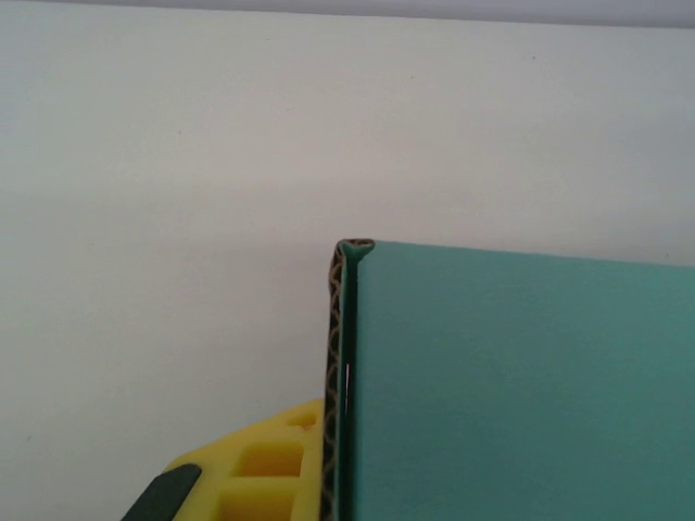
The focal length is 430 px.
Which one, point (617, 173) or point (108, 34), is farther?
point (108, 34)

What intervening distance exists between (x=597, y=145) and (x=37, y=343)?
1.262 feet

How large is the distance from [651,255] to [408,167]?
162 millimetres

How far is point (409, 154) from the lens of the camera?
29.8 centimetres

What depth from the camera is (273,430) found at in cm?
7.5

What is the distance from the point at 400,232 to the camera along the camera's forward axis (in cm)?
25.6

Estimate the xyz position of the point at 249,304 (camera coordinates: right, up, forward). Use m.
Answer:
(-0.049, -0.023, 0.219)

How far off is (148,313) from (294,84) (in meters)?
0.214

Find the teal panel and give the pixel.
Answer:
[522,392]

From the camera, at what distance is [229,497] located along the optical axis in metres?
0.058

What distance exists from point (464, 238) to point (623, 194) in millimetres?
133

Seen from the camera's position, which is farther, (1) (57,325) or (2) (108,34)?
(2) (108,34)

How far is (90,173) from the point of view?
260 millimetres

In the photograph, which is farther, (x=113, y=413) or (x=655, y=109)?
(x=655, y=109)

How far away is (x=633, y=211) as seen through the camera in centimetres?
28.7

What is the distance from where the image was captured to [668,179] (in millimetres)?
310

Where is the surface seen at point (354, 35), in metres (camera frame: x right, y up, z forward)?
(0.010, 0.205, 0.386)

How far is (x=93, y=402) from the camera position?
18.4 centimetres
